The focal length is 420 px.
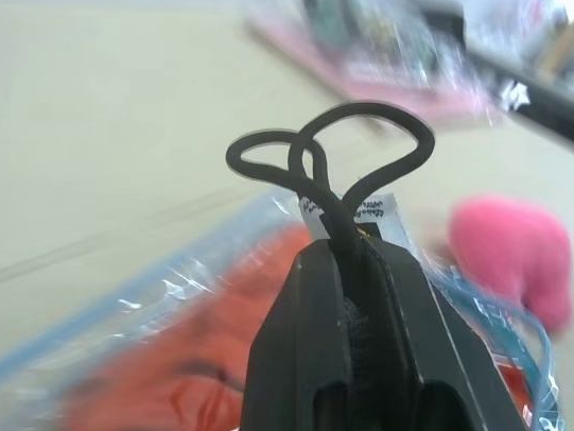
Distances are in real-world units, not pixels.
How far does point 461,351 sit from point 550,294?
264mm

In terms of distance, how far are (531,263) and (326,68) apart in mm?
372

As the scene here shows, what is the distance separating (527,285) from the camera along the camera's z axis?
279 mm

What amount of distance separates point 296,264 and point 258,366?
0.073 ft

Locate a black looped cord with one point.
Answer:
[332,145]

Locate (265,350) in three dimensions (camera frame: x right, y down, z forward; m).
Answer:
(-0.003, 0.021, 0.065)

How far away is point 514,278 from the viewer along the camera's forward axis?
276 mm

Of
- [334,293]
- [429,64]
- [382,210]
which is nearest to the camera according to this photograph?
[334,293]

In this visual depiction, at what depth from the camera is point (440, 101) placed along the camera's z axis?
55.6 cm

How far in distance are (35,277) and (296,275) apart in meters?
0.18

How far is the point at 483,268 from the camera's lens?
0.923ft

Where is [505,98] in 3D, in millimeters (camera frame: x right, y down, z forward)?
(325, -175, 611)

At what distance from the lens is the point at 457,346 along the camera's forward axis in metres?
0.06

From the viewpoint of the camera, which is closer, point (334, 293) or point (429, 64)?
point (334, 293)

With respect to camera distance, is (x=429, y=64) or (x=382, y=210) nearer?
(x=382, y=210)

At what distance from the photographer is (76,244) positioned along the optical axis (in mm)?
224

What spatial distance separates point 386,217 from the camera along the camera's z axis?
10.7cm

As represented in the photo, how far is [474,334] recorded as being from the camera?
0.06m
